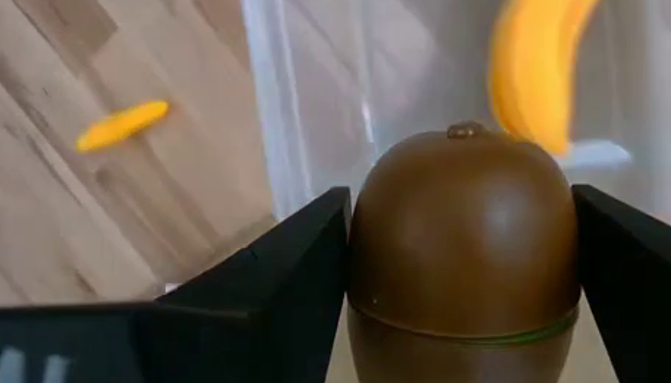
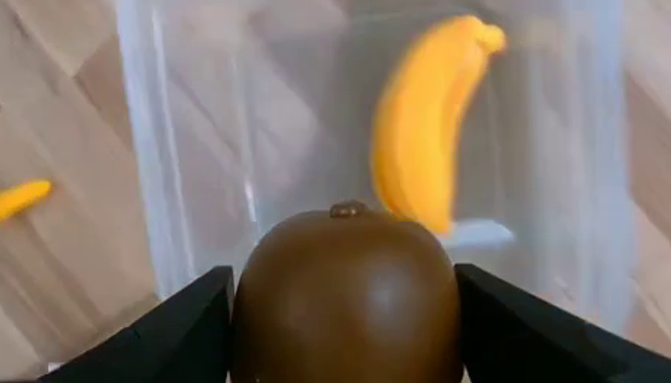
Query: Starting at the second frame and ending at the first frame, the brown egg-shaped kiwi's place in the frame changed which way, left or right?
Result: right
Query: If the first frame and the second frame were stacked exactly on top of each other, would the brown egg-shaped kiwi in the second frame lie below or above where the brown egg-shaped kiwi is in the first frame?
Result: below
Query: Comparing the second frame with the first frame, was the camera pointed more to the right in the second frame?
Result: yes
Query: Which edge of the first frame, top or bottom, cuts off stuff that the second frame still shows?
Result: top
